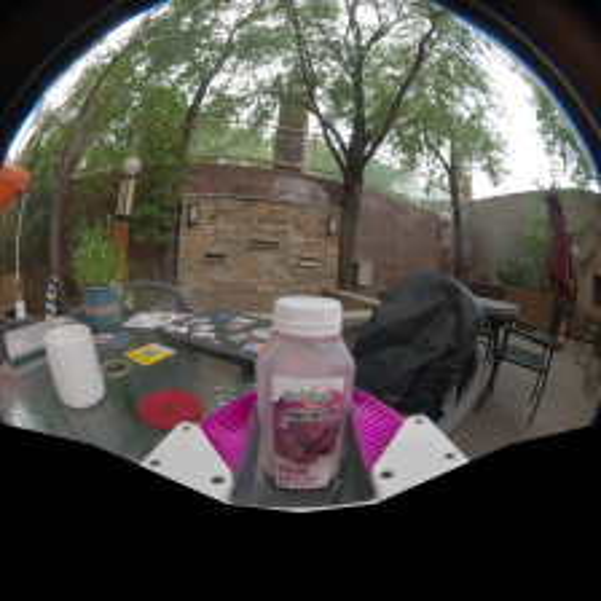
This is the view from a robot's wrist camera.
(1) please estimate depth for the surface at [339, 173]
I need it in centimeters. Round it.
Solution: Maybe 357 centimeters.
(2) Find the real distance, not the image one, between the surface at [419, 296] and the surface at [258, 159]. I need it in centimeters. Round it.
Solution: About 342 centimeters apart.
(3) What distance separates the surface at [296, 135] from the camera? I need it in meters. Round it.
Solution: I'd say 3.17 meters.
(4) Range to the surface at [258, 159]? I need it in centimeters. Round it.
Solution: 303 centimeters or so.
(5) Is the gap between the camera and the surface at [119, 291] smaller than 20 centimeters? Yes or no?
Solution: no
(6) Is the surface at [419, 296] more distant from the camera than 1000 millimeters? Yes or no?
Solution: no
